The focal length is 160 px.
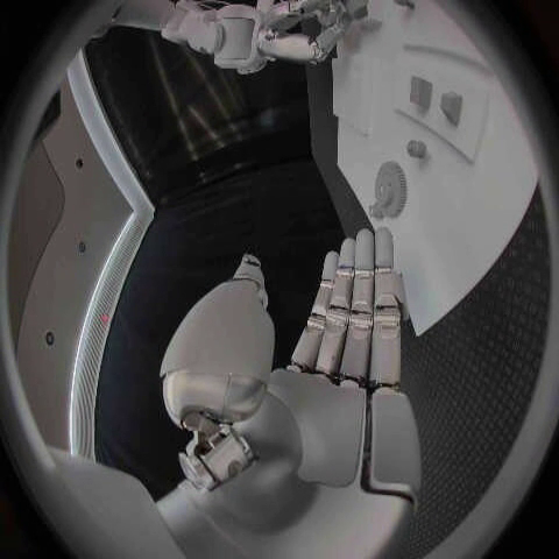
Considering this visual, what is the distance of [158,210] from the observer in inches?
57.41

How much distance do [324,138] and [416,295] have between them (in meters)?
0.39

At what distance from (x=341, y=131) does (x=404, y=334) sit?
0.32 meters

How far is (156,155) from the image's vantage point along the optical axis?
1129 millimetres

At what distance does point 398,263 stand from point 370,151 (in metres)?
0.14

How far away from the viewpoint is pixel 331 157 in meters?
0.36

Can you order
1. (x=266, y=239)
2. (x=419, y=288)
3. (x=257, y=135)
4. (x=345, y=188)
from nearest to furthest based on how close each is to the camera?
1. (x=419, y=288)
2. (x=345, y=188)
3. (x=266, y=239)
4. (x=257, y=135)

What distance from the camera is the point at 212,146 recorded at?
120.3 centimetres

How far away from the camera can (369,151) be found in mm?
195

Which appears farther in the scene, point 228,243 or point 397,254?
point 228,243

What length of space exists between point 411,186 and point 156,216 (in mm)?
2039

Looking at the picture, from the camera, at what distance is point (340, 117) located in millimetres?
236

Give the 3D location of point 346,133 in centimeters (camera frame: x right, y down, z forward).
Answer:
(12.6, -22.8, 24.4)

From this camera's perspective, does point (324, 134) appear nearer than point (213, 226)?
Yes

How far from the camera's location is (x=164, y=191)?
4.658 ft

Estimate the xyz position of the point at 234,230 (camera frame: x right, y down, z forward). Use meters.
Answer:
(-0.297, -0.250, 0.960)

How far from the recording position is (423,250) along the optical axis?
0.451 ft

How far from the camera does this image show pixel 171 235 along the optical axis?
3.593 feet

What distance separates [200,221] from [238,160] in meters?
0.63

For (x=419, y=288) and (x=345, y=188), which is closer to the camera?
(x=419, y=288)

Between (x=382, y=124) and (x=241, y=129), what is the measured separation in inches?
54.93

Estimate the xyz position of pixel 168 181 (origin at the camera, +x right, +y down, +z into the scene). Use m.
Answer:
(-1.241, -0.862, 1.350)

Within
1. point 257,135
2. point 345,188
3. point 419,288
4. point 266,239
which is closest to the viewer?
point 419,288
